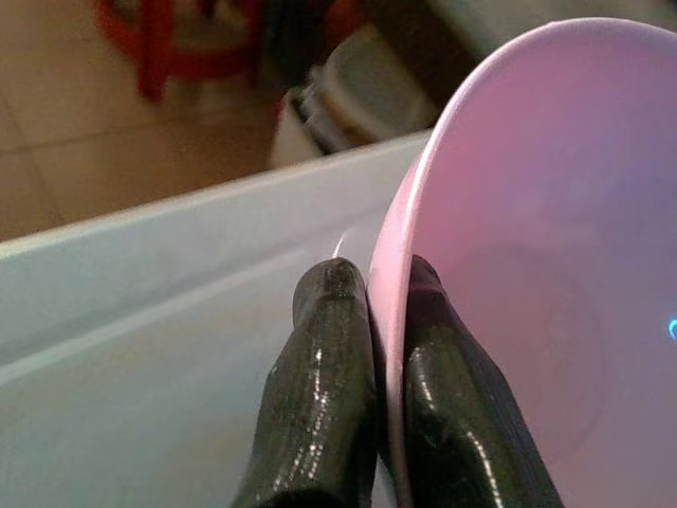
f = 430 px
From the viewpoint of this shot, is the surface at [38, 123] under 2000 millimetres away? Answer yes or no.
yes
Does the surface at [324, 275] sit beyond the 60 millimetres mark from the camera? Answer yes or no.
yes
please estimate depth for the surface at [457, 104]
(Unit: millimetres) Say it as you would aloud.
seventy-three millimetres
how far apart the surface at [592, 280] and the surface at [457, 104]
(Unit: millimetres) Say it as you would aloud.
one hundred eleven millimetres
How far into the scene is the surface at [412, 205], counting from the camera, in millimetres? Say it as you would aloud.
seventy-three millimetres
